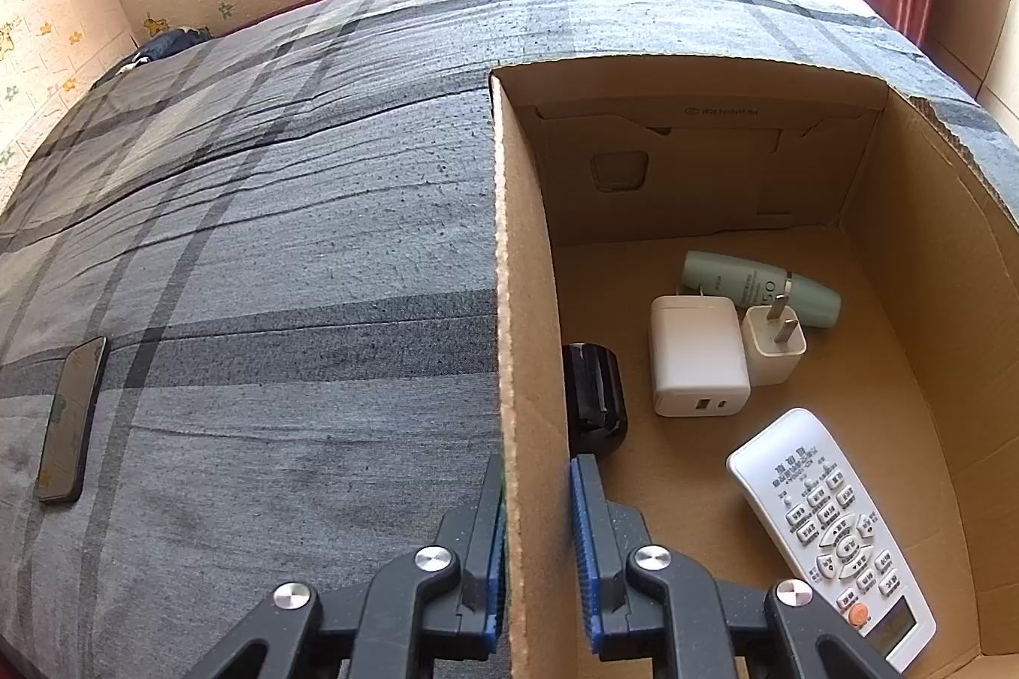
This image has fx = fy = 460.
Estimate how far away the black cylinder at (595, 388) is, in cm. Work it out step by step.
Physical span ~ 4.7 cm
Edges: (592, 343), (600, 457)
Span in the image = sqrt((600 - 592)**2 + (457 - 343)**2) = 114 px
Depth = focal length * physical span / span in the image = 460 * 4.7 / 114 = 19.0 cm
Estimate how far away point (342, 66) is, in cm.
47.5
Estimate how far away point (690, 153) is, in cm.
21.4
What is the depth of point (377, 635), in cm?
5.8
